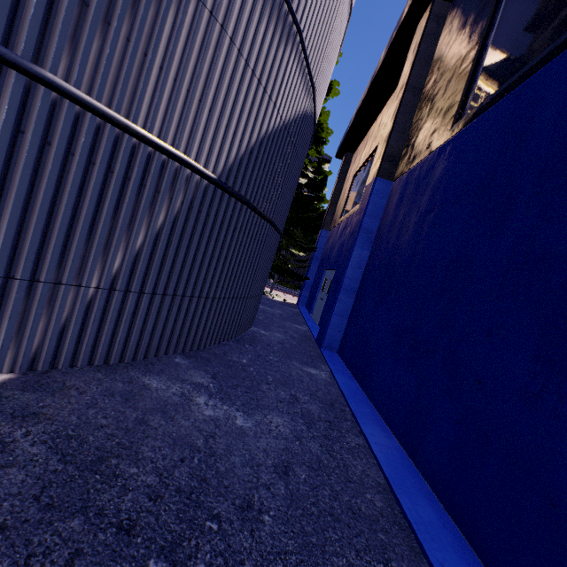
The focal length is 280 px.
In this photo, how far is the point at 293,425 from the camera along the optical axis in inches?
140

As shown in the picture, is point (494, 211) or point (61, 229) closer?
point (61, 229)

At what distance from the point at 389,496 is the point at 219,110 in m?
5.05

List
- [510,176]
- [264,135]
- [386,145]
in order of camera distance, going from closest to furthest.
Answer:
[510,176]
[264,135]
[386,145]

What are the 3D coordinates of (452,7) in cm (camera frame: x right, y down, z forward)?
(445, -728, 748)

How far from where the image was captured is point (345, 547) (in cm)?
211

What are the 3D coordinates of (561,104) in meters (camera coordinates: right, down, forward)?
(2.88, -1.86, 2.94)

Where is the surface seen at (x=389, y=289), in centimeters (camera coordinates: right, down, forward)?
(217, 12, 581)

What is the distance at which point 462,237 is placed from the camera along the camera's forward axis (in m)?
3.91

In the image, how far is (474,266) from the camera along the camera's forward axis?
348 centimetres

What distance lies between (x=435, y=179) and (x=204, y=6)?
445cm

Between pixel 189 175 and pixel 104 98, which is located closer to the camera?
pixel 104 98

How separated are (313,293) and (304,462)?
531 inches

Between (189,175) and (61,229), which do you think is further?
(189,175)

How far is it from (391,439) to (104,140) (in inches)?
198

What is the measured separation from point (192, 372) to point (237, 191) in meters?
2.97

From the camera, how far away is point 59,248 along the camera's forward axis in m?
2.90

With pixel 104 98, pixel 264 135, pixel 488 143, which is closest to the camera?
pixel 104 98

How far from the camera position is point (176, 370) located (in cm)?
404

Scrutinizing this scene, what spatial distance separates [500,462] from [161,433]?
9.85ft

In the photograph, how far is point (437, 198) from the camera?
4992 millimetres

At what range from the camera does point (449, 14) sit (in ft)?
24.6

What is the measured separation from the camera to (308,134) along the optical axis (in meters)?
7.39
